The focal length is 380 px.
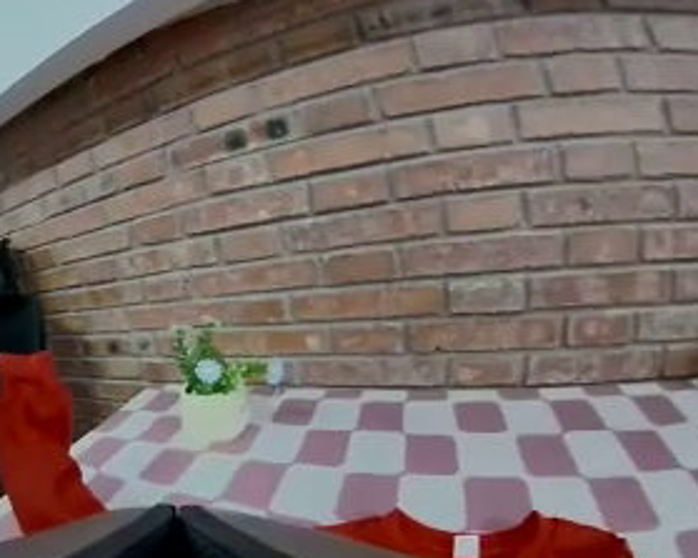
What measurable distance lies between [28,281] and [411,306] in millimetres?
878

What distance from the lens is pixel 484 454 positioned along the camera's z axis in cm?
46.5

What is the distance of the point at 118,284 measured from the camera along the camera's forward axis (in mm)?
675

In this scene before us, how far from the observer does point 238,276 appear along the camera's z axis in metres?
0.642

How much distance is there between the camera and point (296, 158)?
0.592 m

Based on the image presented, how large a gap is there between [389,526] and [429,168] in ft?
1.500

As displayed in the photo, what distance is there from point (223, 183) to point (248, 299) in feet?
0.667

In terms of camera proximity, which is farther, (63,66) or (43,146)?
(43,146)

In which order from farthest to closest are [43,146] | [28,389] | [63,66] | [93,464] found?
[43,146]
[63,66]
[93,464]
[28,389]

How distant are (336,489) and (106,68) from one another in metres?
0.804

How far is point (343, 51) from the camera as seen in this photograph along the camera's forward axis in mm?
551

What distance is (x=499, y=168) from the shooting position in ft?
1.853

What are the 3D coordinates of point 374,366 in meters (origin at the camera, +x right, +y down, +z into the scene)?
(0.045, 0.142, 0.643)

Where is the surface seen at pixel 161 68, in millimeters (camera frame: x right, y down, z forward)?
(-296, -386, 576)

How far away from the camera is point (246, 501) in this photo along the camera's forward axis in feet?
1.245

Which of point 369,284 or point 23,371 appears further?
point 369,284

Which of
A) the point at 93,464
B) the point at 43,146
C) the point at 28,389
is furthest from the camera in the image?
the point at 43,146

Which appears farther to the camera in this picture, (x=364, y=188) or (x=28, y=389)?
(x=364, y=188)

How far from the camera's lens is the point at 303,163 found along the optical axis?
592 mm

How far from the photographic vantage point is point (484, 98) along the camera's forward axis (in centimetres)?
54.8

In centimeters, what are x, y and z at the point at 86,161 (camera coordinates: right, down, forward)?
(-50.4, -26.0, 62.8)

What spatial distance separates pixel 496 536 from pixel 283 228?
0.494 metres

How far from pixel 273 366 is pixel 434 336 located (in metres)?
0.271
